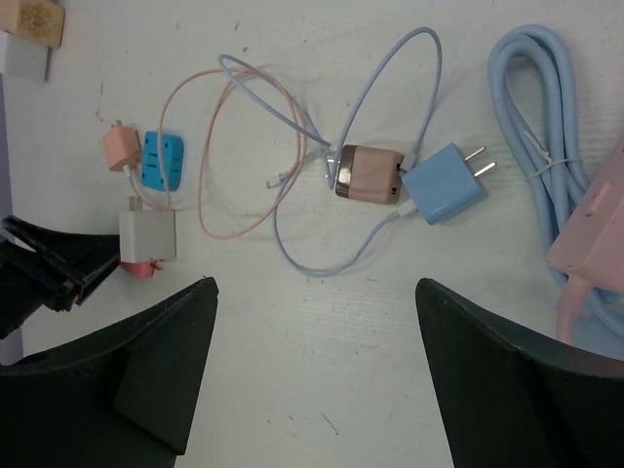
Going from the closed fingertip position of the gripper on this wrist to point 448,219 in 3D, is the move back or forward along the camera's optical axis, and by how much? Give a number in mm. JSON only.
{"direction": "forward", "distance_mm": 132}

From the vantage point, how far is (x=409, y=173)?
0.270 m

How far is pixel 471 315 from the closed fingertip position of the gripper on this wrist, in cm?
6.3

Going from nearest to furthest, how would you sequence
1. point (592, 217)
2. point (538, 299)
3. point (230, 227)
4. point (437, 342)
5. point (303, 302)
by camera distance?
1. point (437, 342)
2. point (592, 217)
3. point (538, 299)
4. point (303, 302)
5. point (230, 227)

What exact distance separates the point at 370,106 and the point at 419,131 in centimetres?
4.7

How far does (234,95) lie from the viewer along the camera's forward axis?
38.3 centimetres

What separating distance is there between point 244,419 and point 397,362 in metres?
0.198

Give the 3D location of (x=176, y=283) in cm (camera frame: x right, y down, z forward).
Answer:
(-16.8, 5.1, 45.1)

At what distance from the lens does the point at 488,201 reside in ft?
0.874

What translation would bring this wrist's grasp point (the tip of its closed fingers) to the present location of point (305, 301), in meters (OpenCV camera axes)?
(-0.012, 0.039, 0.206)

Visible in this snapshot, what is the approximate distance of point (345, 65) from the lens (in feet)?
1.037

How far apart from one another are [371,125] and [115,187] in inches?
14.57

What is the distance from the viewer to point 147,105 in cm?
45.6

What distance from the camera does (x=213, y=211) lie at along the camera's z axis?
1.347ft

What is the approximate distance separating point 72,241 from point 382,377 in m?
0.355

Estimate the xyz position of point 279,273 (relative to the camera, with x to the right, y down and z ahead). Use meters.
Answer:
(-0.039, 0.032, 0.369)

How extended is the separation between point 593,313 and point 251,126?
1.028 feet

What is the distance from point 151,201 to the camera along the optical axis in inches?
18.34

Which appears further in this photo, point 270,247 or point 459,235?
point 270,247

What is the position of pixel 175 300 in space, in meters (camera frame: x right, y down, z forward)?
(-0.044, 0.018, 0.116)

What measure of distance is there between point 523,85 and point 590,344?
17.2 centimetres

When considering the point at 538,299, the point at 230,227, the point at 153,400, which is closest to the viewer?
the point at 153,400

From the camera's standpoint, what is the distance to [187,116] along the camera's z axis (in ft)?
1.378

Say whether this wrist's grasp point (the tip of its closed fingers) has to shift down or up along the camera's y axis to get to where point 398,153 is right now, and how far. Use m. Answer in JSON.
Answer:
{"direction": "up", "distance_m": 0.081}

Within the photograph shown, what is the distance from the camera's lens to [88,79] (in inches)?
20.47

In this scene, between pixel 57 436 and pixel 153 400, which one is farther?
pixel 153 400
